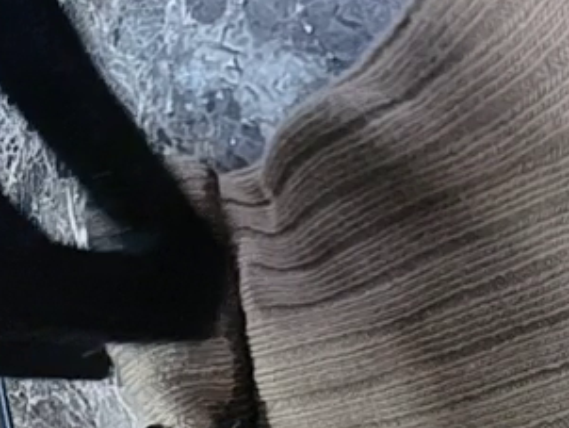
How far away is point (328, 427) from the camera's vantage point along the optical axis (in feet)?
0.296

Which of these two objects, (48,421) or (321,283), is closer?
(321,283)

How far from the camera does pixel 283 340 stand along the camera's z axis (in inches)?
3.76

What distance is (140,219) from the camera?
0.086m

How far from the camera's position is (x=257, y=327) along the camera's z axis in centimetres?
9.9

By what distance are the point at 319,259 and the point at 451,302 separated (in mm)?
21

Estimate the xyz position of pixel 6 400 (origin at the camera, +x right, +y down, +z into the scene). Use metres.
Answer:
(-0.082, 0.059, 0.177)

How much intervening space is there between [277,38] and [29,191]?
10.5 centimetres

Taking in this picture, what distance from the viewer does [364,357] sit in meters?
0.088

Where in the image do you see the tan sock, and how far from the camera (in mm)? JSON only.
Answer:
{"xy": [552, 142], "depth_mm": 71}

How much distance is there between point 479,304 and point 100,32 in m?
0.126

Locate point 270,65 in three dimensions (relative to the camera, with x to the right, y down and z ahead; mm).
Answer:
(-2, -27, 113)

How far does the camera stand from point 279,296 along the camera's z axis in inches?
3.82

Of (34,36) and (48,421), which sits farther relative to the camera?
(48,421)

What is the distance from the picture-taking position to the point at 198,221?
95mm

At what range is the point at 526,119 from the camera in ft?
0.239

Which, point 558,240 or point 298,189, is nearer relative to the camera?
point 558,240
